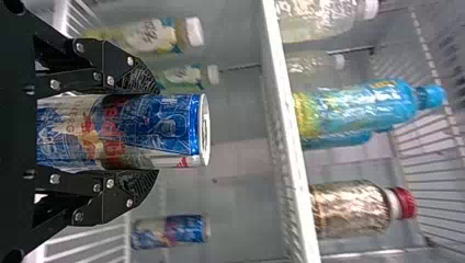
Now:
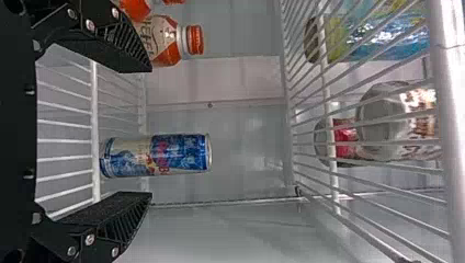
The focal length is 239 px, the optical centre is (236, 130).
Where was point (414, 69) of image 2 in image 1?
[381, 140]
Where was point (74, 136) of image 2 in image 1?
hidden
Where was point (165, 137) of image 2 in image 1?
[175, 218]
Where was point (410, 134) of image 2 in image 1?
hidden
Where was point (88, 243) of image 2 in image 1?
on the gripper
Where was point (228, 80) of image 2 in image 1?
[228, 161]
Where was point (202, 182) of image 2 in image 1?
[211, 246]
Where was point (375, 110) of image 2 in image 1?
hidden
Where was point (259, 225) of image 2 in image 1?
out of view
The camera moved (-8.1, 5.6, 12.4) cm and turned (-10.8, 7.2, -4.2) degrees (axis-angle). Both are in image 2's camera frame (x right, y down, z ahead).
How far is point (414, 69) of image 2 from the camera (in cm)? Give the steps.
In image 1: (381, 140)
Lens distortion: small
Without the rotation = (381, 140) rotated by (10.8, -7.2, 4.2) degrees = (344, 104)
Disparity in x = 344 - 414 = -70 px
Pixels from centre = 344 - 236 = 108 px
Depth = (focal length · move right - pixels from centre · move ahead) / disparity = (239 · (-8.1) - 108 · 12.4) / (-70) = (-1935.9 - 1339.2) / (-70) = -3275.1 / (-70) = 46.8 cm
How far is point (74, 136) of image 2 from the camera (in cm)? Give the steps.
In image 1: hidden, so can't triangulate
Depth by eye ≈ 44.7 cm
